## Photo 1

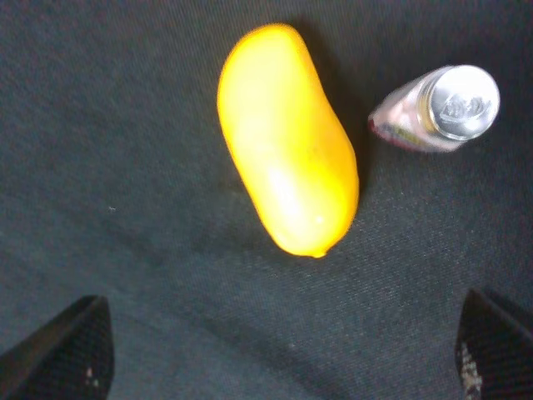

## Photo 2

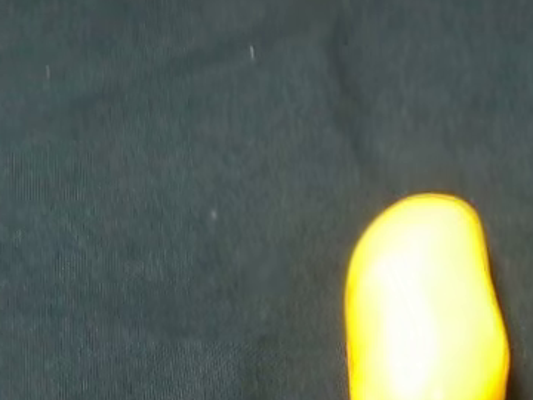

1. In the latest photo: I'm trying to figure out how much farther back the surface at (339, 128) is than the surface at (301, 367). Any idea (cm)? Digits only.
7.0
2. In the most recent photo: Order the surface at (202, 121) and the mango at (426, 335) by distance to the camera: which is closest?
mango at (426, 335)
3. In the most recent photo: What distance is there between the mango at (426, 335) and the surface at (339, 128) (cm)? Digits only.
14.4
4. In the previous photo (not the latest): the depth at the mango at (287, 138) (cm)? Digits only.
24.1
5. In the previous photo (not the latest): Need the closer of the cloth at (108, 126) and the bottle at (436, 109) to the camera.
bottle
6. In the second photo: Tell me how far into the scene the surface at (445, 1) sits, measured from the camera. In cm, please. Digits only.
49.7
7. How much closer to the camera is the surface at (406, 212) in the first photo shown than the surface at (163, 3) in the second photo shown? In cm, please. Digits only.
19.3
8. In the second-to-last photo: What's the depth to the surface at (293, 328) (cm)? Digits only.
30.6
